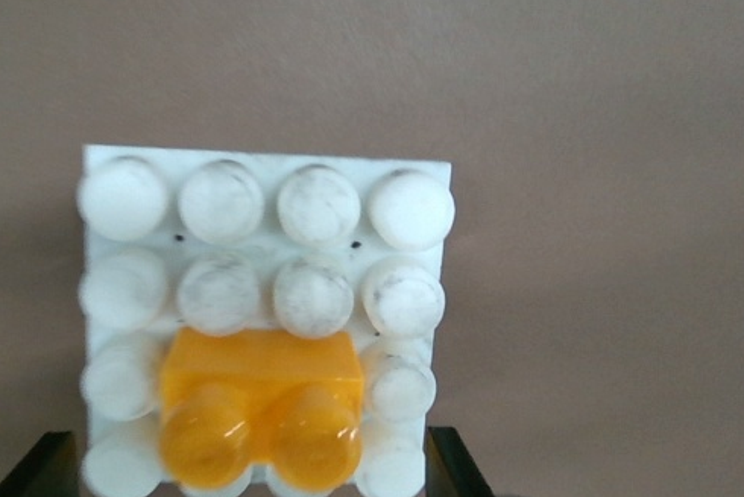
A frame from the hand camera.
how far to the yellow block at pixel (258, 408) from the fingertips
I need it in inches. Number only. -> 0.6
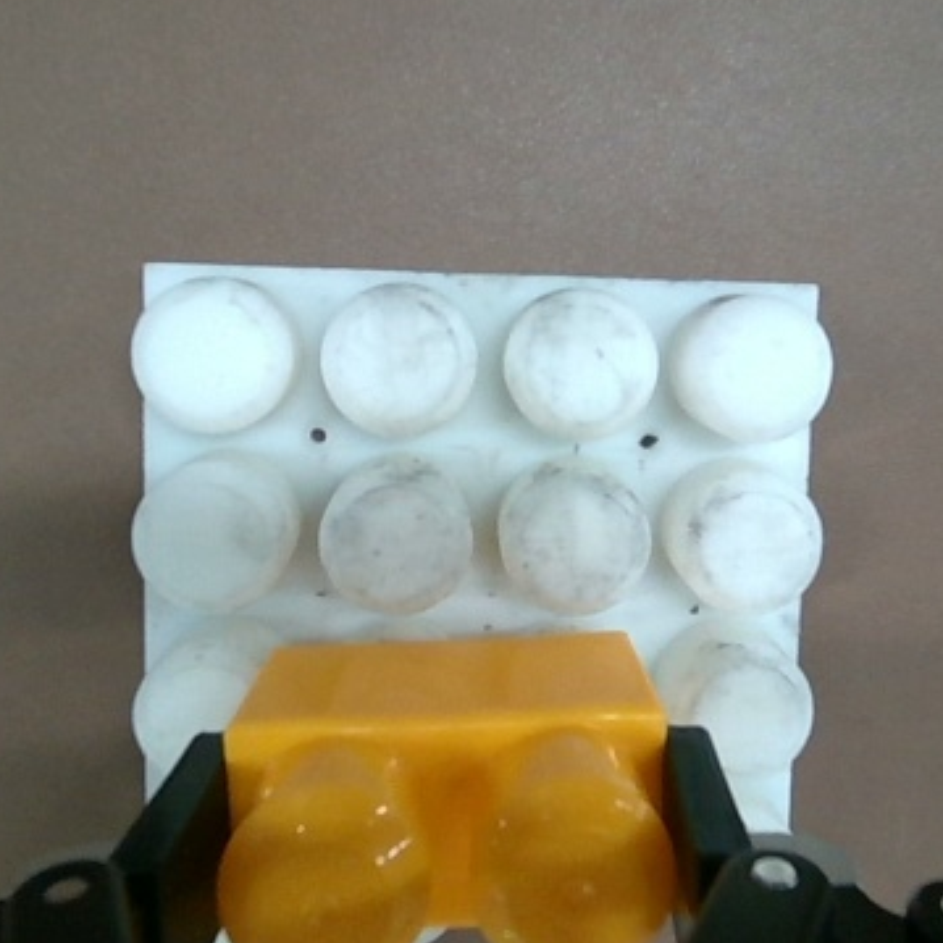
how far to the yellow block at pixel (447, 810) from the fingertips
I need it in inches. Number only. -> 0.7
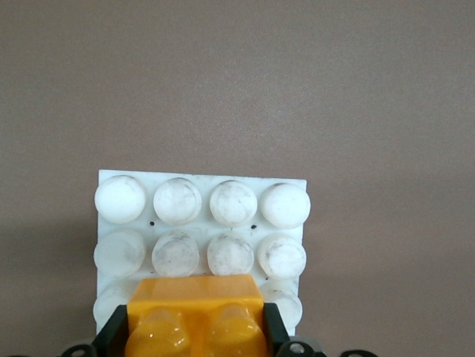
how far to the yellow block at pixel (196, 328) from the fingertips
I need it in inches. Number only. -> 0.7
